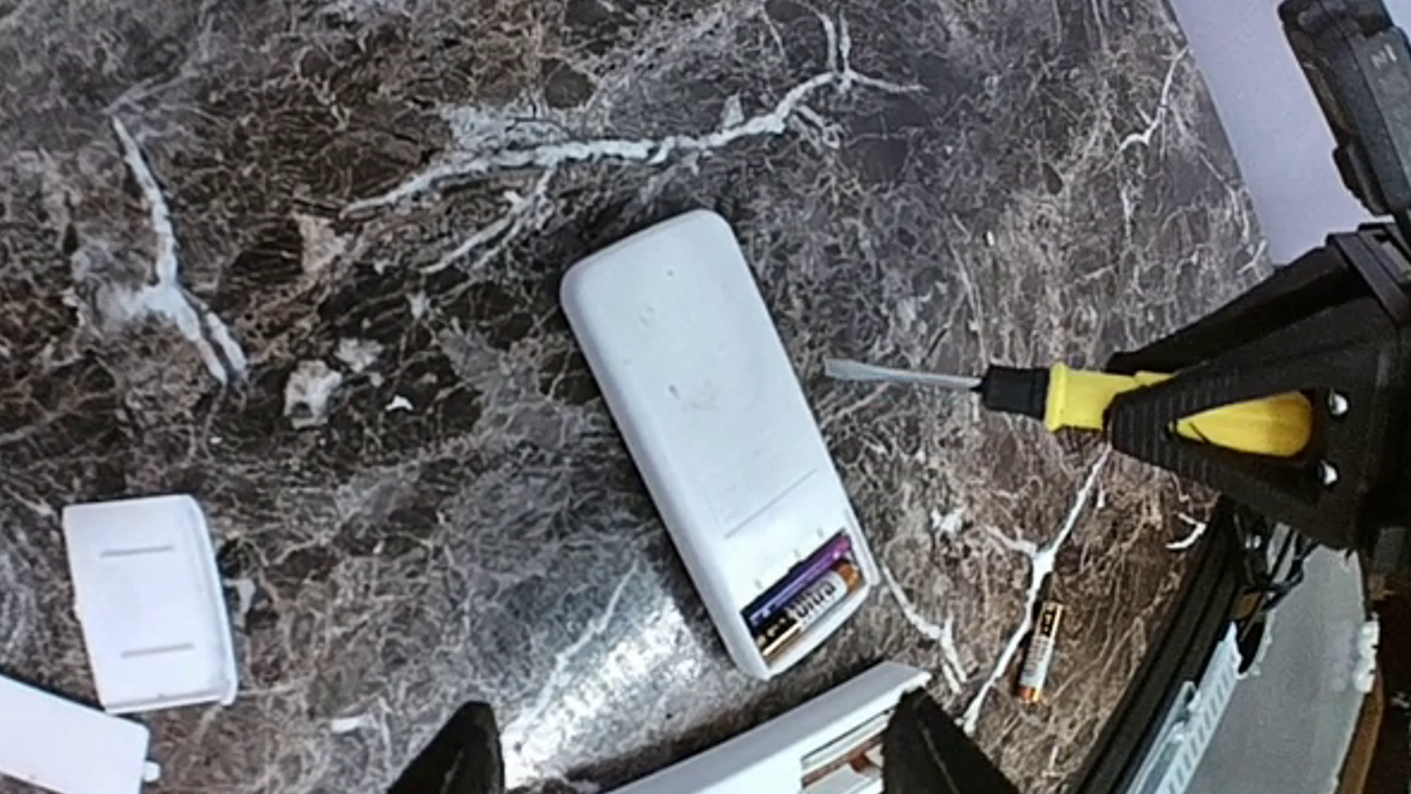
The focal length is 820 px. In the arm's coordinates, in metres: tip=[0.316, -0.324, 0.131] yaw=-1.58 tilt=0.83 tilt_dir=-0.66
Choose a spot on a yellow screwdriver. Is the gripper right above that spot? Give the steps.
Yellow screwdriver: pixel (1063, 395)
Spot straight below the gripper: (440, 606)
Gap right in the image ~ 0.146 m
Gap up in the image ~ 0.049 m
Image right, in the arm's axes = (cos(yaw), sin(yaw)) = (cos(-1.58), sin(-1.58)) = (-0.009, -1.000)
Image up, in the arm's axes = (-sin(yaw), cos(yaw)) = (1.000, -0.009)
Move = gap right * image right + gap up * image up = 0.146 * (-0.009, -1.000) + 0.049 * (1.000, -0.009) = (0.048, -0.146) m
Target = tip + move = (0.316, -0.324) + (0.048, -0.146) = (0.364, -0.470) m
Distance to move = sqrt(0.048**2 + (-0.146)**2) = 0.154 m
Lined up (within 0.02 m)? 0.154 >= 0.02, so no
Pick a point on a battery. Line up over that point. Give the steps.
Battery: pixel (1046, 632)
Spot straight below the gripper: (440, 606)
Gap right in the image ~ 0.244 m
Gap up in the image ~ -0.043 m
Image right, in the arm's axes = (cos(yaw), sin(yaw)) = (cos(-1.58), sin(-1.58)) = (-0.009, -1.000)
Image up, in the arm's axes = (-sin(yaw), cos(yaw)) = (1.000, -0.009)
Move = gap right * image right + gap up * image up = 0.244 * (-0.009, -1.000) + (-0.043) * (1.000, -0.009) = (-0.045, -0.244) m
Target = tip + move = (0.316, -0.324) + (-0.045, -0.244) = (0.271, -0.568) m
Distance to move = sqrt((-0.045)**2 + (-0.244)**2) = 0.248 m
Lined up already (within 0.02 m)? 0.248 >= 0.02, so no
